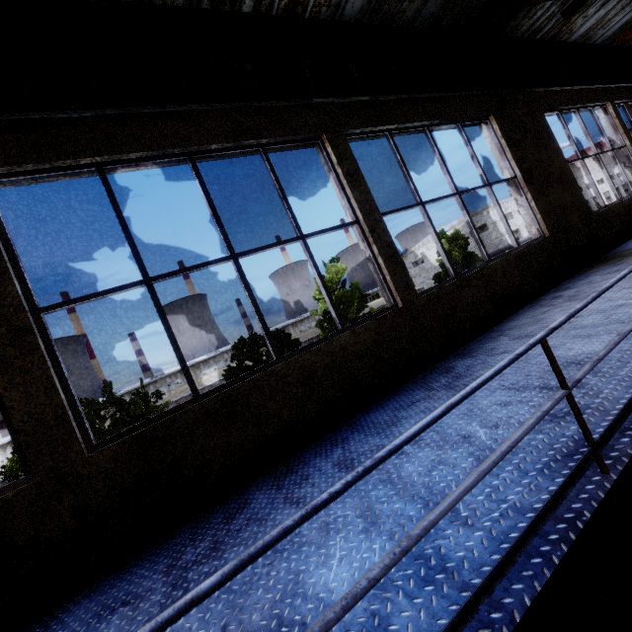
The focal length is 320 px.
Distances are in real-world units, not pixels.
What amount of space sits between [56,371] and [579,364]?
4322 millimetres

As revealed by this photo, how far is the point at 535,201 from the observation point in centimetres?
621

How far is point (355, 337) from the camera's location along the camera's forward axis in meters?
3.90

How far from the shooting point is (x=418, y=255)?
56531mm

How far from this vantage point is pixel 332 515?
1.98 meters

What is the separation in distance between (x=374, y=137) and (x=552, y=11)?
6.20 m

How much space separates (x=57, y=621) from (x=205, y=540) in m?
1.05

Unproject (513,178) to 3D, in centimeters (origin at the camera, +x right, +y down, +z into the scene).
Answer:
(386, -270, 619)

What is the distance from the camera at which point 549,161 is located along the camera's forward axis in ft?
22.2

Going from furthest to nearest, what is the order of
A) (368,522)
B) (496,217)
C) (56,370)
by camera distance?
(496,217) > (56,370) > (368,522)

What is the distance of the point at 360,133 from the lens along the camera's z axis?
4.79 m

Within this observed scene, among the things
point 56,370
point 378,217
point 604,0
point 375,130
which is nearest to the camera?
point 56,370

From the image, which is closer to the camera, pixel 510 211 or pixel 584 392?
pixel 584 392

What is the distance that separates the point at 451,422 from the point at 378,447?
0.62 m

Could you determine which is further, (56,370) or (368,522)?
(56,370)

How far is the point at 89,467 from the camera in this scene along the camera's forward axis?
262 cm

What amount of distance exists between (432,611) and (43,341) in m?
3.30

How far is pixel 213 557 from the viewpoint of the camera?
2100 millimetres

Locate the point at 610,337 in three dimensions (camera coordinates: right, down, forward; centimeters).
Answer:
(256, 18, 275)

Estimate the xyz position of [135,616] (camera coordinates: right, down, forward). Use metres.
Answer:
(-1.06, 1.76, 1.85)

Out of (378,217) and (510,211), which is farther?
(510,211)

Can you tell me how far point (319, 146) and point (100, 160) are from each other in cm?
270

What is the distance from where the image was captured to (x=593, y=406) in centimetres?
191
